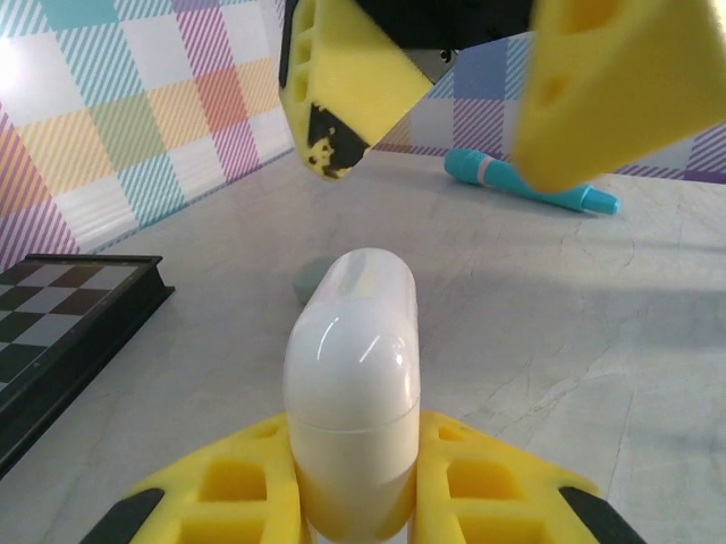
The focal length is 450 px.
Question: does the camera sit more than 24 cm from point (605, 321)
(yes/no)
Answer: Yes.

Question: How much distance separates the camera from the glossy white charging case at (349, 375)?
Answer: 6.0 cm.

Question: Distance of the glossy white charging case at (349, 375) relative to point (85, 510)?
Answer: 31.0 cm.

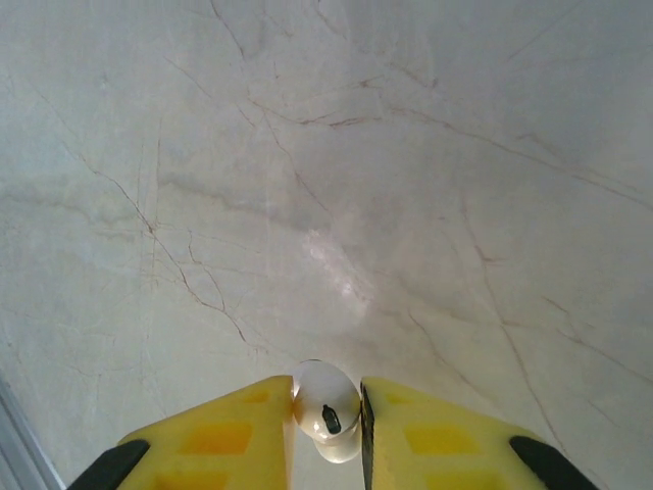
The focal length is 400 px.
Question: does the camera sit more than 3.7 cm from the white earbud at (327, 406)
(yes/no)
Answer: Yes.

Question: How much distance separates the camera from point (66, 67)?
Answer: 15.0 cm.

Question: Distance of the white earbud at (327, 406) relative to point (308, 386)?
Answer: 0.6 cm.

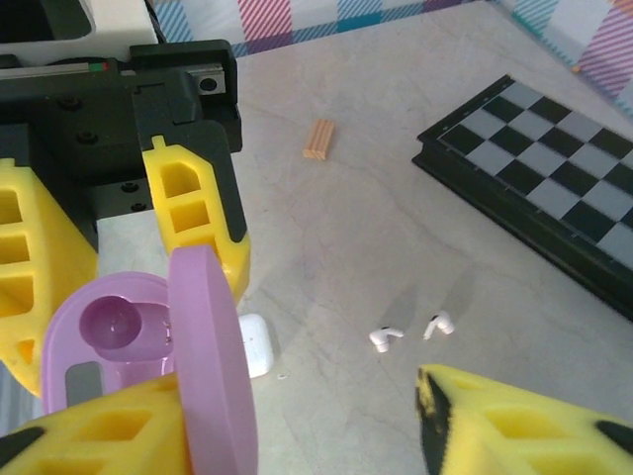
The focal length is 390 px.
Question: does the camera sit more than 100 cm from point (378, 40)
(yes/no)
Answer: No.

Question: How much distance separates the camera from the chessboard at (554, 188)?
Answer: 41.4 cm.

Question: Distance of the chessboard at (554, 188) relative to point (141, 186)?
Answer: 41.9 cm.

